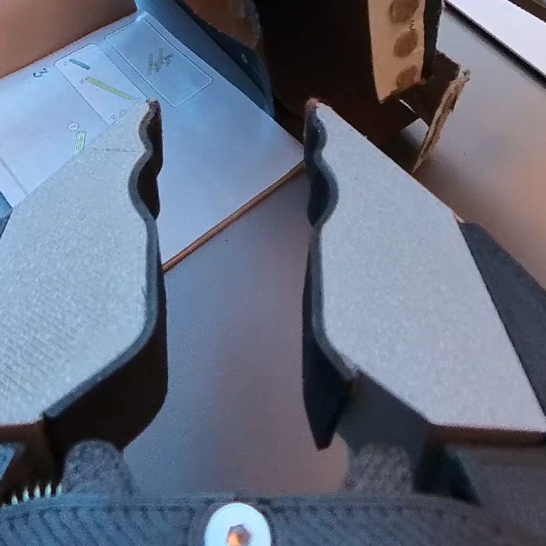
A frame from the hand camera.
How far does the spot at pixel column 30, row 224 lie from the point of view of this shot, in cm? Its depth is about 9.0 centimeters.
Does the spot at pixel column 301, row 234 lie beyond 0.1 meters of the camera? Yes.
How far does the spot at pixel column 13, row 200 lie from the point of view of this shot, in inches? 7.8 inches from the camera.
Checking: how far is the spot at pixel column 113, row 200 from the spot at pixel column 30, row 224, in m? It comes to 0.014 meters.
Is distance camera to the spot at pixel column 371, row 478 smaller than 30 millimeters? No.
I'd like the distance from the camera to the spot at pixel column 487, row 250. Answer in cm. The depth is 9.2 centimeters.
